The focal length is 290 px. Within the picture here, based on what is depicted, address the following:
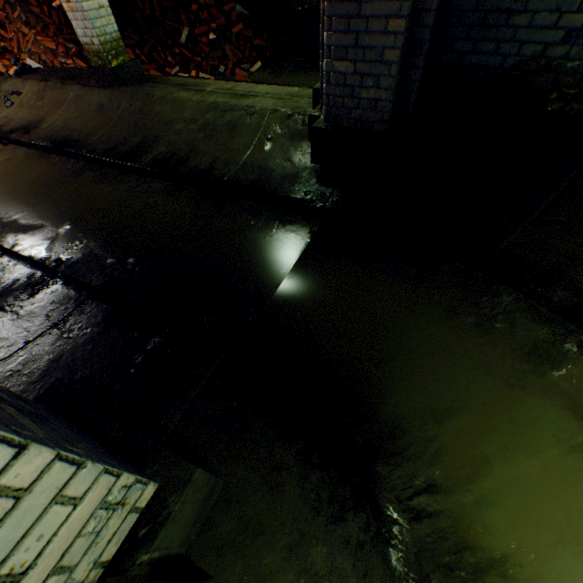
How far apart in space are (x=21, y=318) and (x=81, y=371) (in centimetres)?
81

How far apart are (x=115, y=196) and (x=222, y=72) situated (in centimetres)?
480

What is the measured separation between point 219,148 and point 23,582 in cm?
394

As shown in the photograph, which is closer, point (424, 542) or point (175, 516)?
point (175, 516)

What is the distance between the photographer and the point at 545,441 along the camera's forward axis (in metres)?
1.60

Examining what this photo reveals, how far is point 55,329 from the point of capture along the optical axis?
2.09 m

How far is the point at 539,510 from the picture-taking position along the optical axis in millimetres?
1412

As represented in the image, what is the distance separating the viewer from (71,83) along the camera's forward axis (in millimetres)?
5027

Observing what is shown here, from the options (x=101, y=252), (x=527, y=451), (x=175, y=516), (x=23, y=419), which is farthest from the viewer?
(x=101, y=252)

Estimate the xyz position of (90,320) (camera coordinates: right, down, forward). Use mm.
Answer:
(-1479, 211, 2146)

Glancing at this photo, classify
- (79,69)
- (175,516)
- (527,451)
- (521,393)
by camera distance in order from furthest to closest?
(79,69) → (521,393) → (527,451) → (175,516)

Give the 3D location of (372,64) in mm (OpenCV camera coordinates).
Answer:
(692, -1951, 2502)

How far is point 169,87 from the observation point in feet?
14.8

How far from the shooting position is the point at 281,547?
1256mm

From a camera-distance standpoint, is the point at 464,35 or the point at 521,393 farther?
the point at 464,35

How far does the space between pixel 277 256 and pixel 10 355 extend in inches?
79.4

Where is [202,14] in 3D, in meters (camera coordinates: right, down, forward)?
(-1.99, -6.21, 6.53)

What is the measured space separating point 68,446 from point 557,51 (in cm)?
394

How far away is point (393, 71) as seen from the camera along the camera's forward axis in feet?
8.11

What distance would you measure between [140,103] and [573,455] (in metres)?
5.99

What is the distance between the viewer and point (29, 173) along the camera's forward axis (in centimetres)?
401

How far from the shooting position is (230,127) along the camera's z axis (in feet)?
12.5

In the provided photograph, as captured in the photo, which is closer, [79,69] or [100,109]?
[100,109]
